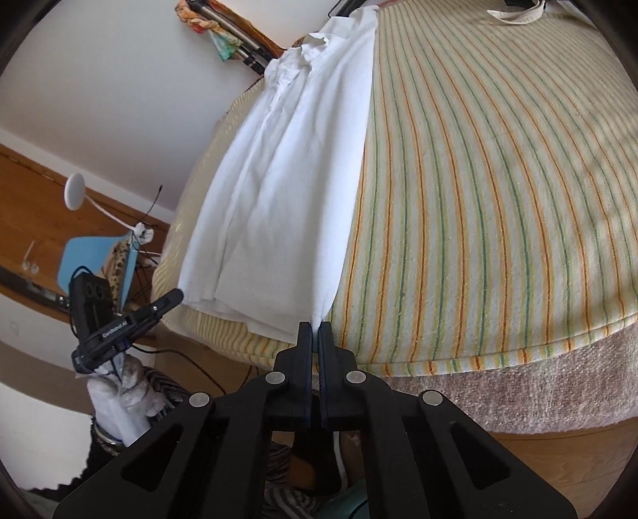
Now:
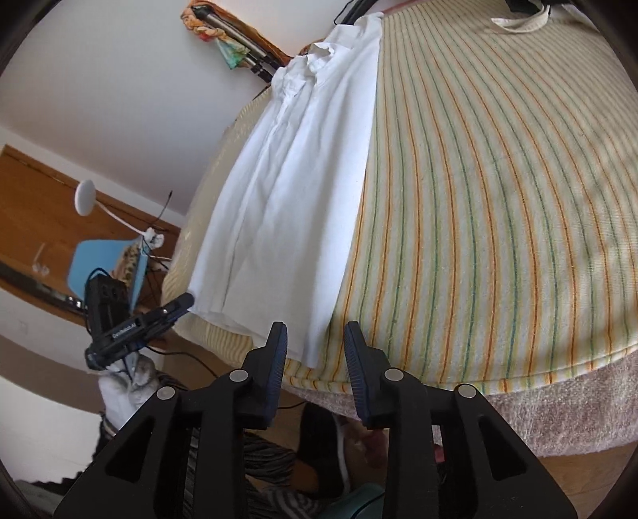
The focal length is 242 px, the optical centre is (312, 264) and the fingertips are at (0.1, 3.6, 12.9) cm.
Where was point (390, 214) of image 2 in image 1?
[392, 189]
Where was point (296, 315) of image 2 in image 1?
[297, 297]
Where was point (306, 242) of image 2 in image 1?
[304, 221]
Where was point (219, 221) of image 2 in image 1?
[211, 207]
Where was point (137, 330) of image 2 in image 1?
[128, 328]
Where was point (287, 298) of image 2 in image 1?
[285, 279]
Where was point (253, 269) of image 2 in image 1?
[247, 252]
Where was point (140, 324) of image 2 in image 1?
[131, 322]
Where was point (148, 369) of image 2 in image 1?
[135, 371]
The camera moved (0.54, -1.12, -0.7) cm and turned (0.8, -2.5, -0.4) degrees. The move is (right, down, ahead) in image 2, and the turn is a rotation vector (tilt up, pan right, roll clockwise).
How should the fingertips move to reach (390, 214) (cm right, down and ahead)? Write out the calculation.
Match in image 1: (392, 189)
Lens distortion: too large to triangulate
Depth ~ 12.6 cm
Right of the camera ~ 4.3 cm
Down from the camera ~ -2.7 cm
Offset = (right, down, depth) - fingertips = (4.3, -2.7, 12.6) - (0.1, 3.6, 12.9) = (4.2, -6.3, -0.3) cm
Would closing now pinch that exact spot? no
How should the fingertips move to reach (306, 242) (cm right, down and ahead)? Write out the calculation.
Match in image 1: (304, 221)
Lens distortion: small
Corrected for the turn = (304, 221) rotated by (-0.8, 2.5, 0.4) degrees = (315, 224)
Parallax in y = 224 - 242 = -18 px
Pixels from centre = 224 - 264 = -40 px
Depth = (focal length * move down - pixels from centre * move ahead) / parallax = (242 * (-1.12) - (-40) * (-0.7)) / (-18) = (-271.04 - 28) / (-18) = -299.04 / (-18) = 16.6 cm
Right of the camera = (x - centre x) * depth / focal length = (306 - 312) * 16.6 / 242 = -0.4 cm
Down from the camera = (y - centre y) * depth / focal length = (242 - 264) * 16.6 / 242 = -1.5 cm
Offset = (right, down, depth) - fingertips = (-0.4, -1.5, 16.6) - (0.1, 3.6, 12.9) = (-0.5, -5.1, 3.7) cm
Would closing now pinch that exact spot? no
